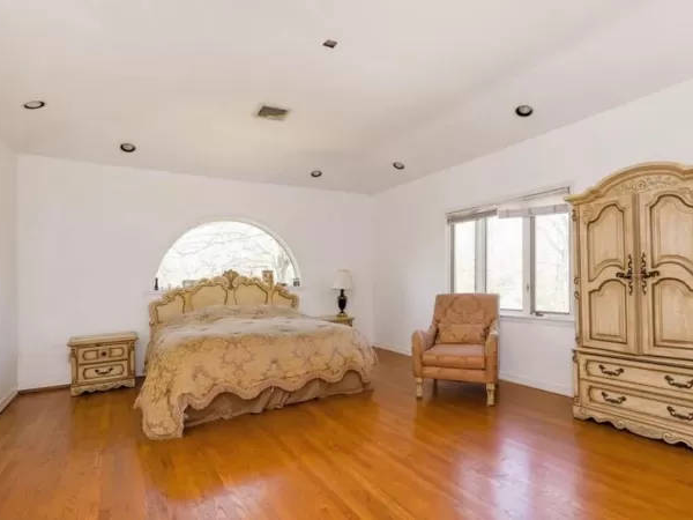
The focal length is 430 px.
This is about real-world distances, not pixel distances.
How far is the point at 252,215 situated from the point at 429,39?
3756 mm

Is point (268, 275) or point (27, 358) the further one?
point (268, 275)

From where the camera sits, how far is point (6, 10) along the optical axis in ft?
8.24

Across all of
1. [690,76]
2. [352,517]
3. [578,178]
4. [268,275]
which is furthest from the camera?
[268,275]

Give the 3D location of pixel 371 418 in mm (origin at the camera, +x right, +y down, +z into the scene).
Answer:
(211, 1336, 3580)

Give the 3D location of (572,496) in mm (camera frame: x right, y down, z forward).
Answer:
(1210, 1264, 2266)

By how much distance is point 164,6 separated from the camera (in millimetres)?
2593

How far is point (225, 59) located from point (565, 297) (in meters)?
3.83

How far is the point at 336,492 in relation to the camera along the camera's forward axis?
2350mm

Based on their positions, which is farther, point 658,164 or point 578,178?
point 578,178

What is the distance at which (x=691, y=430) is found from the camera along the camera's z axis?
278 cm

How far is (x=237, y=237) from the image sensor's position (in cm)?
606

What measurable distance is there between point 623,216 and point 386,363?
3.47 meters

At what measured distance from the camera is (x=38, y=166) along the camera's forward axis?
4.79 metres

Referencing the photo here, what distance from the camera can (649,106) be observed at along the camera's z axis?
11.5ft

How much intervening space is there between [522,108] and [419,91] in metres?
1.01

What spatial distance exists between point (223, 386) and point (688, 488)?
10.4 ft

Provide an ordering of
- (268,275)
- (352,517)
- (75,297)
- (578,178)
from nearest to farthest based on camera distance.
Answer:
1. (352,517)
2. (578,178)
3. (75,297)
4. (268,275)

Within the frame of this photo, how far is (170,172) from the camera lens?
18.2 ft

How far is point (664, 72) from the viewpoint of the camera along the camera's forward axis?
10.6 ft

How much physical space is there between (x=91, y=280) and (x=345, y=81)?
3.74 meters

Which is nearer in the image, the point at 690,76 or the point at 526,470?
the point at 526,470

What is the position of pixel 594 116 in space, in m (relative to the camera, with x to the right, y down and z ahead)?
(2.28, -1.32, 3.90)
